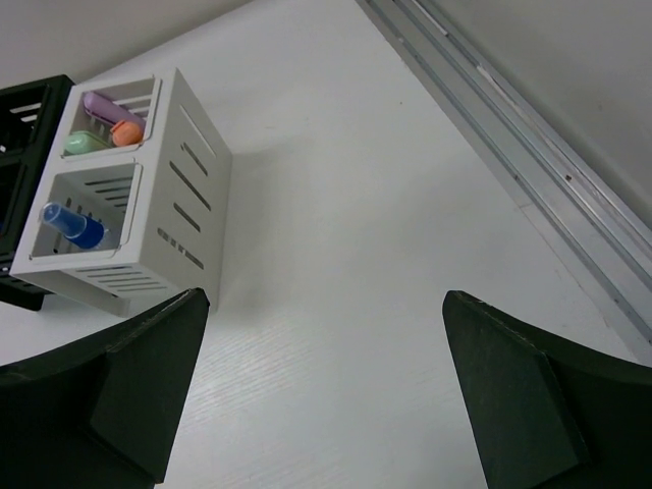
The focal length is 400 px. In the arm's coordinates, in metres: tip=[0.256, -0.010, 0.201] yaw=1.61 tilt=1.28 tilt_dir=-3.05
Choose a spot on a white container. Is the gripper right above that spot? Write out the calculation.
White container: pixel (157, 191)
Spot straight below the gripper: (373, 367)
Error right in the image ≈ -0.145 m
Error up in the image ≈ 0.116 m
Image right, in the arm's axes = (cos(yaw), sin(yaw)) = (cos(1.61), sin(1.61)) = (-0.039, 0.999)
Image up, in the arm's axes = (-sin(yaw), cos(yaw)) = (-0.999, -0.039)
Move = error right × image right + error up × image up = -0.145 × (-0.039, 0.999) + 0.116 × (-0.999, -0.039) = (-0.110, -0.149) m
Goal = tip + move = (0.256, -0.010) + (-0.110, -0.149) = (0.146, -0.159) m
Distance to move = √((-0.110)² + (-0.149)²) = 0.185 m
Lined up (within 0.02 m)? 0.185 ≥ 0.02, so no
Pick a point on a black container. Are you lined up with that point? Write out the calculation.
Black container: pixel (18, 114)
Spot straight below the gripper: (373, 367)
Error right in the image ≈ -0.338 m
Error up in the image ≈ 0.241 m
Image right, in the arm's axes = (cos(yaw), sin(yaw)) = (cos(1.61), sin(1.61)) = (-0.039, 0.999)
Image up, in the arm's axes = (-sin(yaw), cos(yaw)) = (-0.999, -0.039)
Move = error right × image right + error up × image up = -0.338 × (-0.039, 0.999) + 0.241 × (-0.999, -0.039) = (-0.228, -0.347) m
Goal = tip + move = (0.256, -0.010) + (-0.228, -0.347) = (0.028, -0.357) m
Distance to move = √((-0.228)² + (-0.347)²) = 0.415 m
Lined up (within 0.02 m)? 0.415 ≥ 0.02, so no
